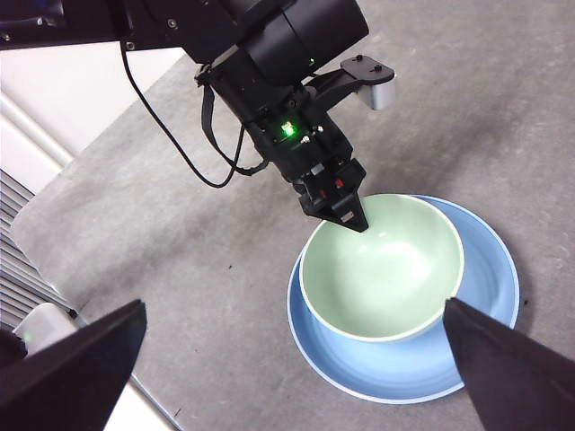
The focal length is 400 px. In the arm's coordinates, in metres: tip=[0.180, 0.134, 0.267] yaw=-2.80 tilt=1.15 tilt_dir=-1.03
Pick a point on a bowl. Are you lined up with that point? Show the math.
Bowl: pixel (382, 268)
Where the gripper would land if lowered vertically: below the picture
Gap right in the picture ≈ -0.006 m
Gap up in the picture ≈ 0.160 m
Picture right, in the arm's axes = (cos(yaw), sin(yaw)) = (cos(-2.80), sin(-2.80)) = (-0.942, -0.335)
Picture up, in the arm's axes = (-sin(yaw), cos(yaw)) = (0.335, -0.942)
Move = gap right × picture right + gap up × picture up = -0.006 × (-0.942, -0.335) + 0.160 × (0.335, -0.942) = (0.059, -0.149) m
Target = tip + move = (0.180, 0.134) + (0.059, -0.149) = (0.239, -0.015) m
Length of the move = √(0.059² + (-0.149)²) = 0.160 m
Lined up (within 0.02 m)? 0.160 ≥ 0.02, so no
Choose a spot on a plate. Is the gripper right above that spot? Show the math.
Plate: pixel (490, 268)
Where the gripper would land if lowered vertically: below the picture
Gap right in the picture ≈ 0.083 m
Gap up in the picture ≈ 0.139 m
Picture right, in the arm's axes = (cos(yaw), sin(yaw)) = (cos(-2.80), sin(-2.80)) = (-0.942, -0.335)
Picture up, in the arm's axes = (-sin(yaw), cos(yaw)) = (0.335, -0.942)
Move = gap right × picture right + gap up × picture up = 0.083 × (-0.942, -0.335) + 0.139 × (0.335, -0.942) = (-0.032, -0.159) m
Target = tip + move = (0.180, 0.134) + (-0.032, -0.159) = (0.148, -0.025) m
Length of the move = √((-0.032)² + (-0.159)²) = 0.162 m
Lined up (within 0.02 m)? 0.162 ≥ 0.02, so no
